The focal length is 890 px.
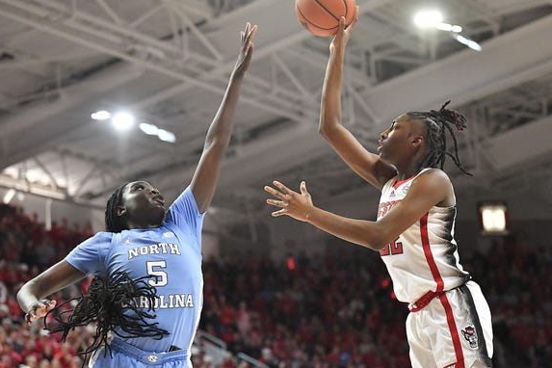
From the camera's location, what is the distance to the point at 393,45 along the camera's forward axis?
61.4ft

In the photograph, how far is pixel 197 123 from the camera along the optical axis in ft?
64.9

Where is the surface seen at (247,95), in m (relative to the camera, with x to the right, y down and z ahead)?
(-0.55, -1.68, 16.99)

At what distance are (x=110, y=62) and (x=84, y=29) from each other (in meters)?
3.62

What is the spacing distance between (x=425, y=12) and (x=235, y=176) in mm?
7945

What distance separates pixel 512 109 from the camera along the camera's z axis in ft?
74.5

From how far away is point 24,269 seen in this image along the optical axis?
17.0 meters

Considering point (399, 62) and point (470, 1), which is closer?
point (470, 1)

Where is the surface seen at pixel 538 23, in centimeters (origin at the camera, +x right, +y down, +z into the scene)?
(484, -297, 1651)

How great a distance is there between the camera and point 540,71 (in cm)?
1702

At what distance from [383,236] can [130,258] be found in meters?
1.13

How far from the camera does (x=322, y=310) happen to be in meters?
24.6

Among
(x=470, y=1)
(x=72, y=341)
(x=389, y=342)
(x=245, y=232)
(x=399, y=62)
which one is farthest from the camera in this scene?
(x=245, y=232)

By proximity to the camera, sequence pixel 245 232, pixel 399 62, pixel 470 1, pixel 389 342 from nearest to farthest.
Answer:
pixel 470 1 → pixel 399 62 → pixel 389 342 → pixel 245 232

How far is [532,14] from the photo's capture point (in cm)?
1716

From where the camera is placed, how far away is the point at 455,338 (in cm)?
397

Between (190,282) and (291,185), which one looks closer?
(190,282)

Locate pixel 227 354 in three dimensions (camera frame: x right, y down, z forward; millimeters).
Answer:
(-1008, 3557, 18704)

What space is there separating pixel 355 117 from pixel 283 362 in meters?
5.94

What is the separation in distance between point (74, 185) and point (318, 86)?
7164 mm

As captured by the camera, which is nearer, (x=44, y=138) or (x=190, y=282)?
(x=190, y=282)

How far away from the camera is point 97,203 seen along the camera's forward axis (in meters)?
22.9

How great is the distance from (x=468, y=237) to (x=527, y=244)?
5.71ft
